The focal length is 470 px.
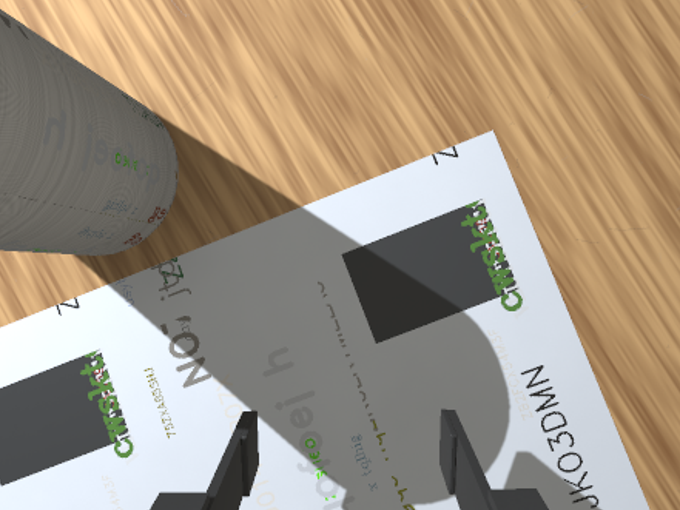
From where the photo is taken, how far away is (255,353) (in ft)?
0.691

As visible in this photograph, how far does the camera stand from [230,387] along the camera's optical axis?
0.211 meters

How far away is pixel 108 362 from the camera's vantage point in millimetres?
218

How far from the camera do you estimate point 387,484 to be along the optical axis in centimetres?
20.2

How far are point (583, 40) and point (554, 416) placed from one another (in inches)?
6.34

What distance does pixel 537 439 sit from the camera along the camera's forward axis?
0.196 meters

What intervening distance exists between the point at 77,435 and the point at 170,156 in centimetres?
13.3

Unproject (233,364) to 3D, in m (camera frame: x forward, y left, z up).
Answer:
(0.212, 0.047, -0.049)

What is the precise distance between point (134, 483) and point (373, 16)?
0.234 metres

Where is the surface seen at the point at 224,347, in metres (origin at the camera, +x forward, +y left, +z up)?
(0.212, 0.051, -0.041)

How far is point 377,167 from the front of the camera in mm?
208

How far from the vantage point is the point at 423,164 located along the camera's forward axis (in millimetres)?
205

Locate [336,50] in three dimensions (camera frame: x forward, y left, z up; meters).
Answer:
(0.212, 0.001, 0.092)

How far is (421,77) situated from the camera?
0.207 meters

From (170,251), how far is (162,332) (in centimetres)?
3.6

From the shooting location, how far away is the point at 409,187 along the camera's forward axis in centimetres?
20.6
